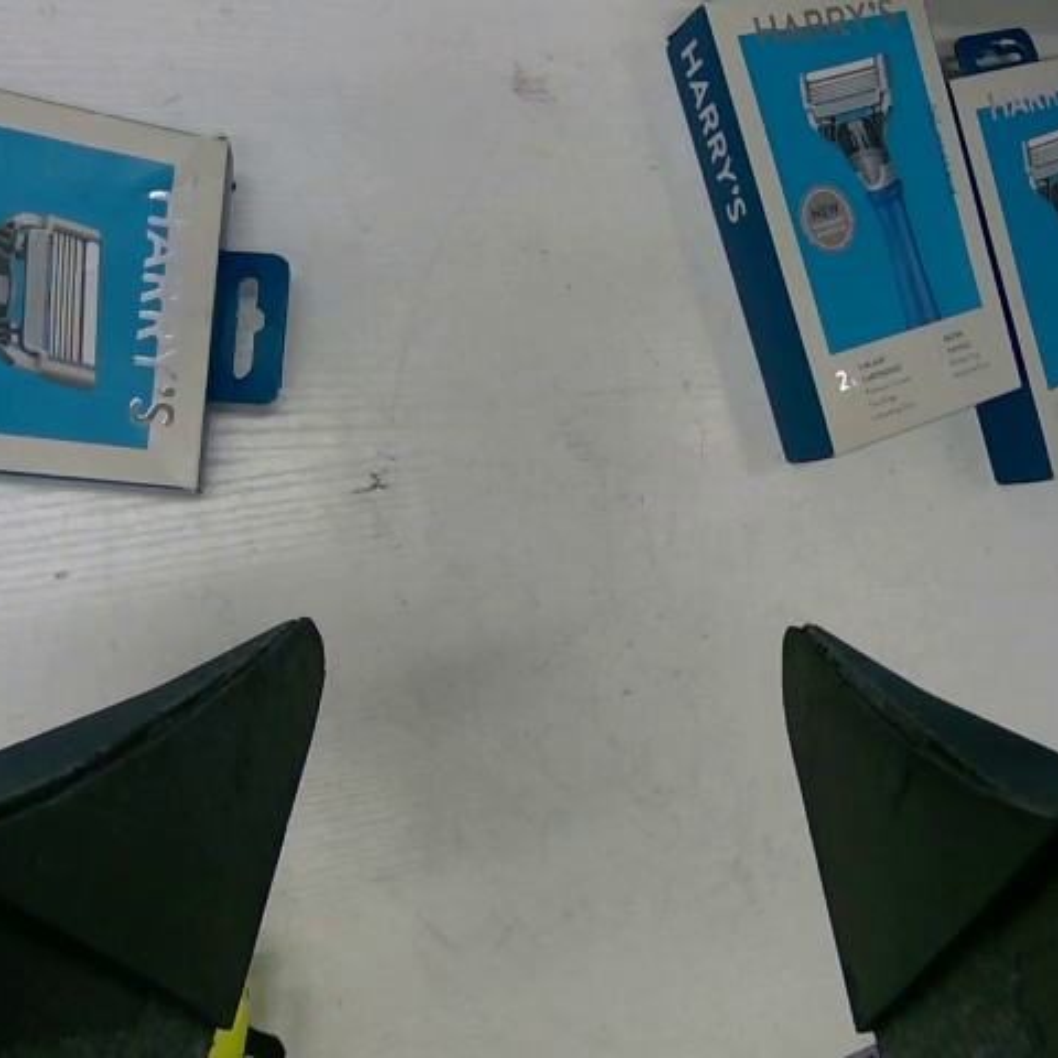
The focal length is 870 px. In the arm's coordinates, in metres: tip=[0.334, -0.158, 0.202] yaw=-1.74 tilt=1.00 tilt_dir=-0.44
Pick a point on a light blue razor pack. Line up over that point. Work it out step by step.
Light blue razor pack: at (62, 285)
Going straight down, the gripper lands at: (382, 608)
Error right in the image: about -0.103 m
Error up in the image: about 0.097 m
Image right, in the arm's axes = (cos(yaw), sin(yaw)) = (cos(-1.74), sin(-1.74)) = (-0.168, -0.986)
Image up, in the arm's axes = (-sin(yaw), cos(yaw)) = (0.986, -0.168)
Move = error right * image right + error up * image up = -0.103 * (-0.168, -0.986) + 0.097 * (0.986, -0.168) = (0.113, 0.085) m
Goal = tip + move = (0.334, -0.158) + (0.113, 0.085) = (0.447, -0.073) m
Distance to move = sqrt(0.113^2 + 0.085^2) = 0.141 m
Lined up before moving (within 0.02 m)? 0.141 >= 0.02, so no
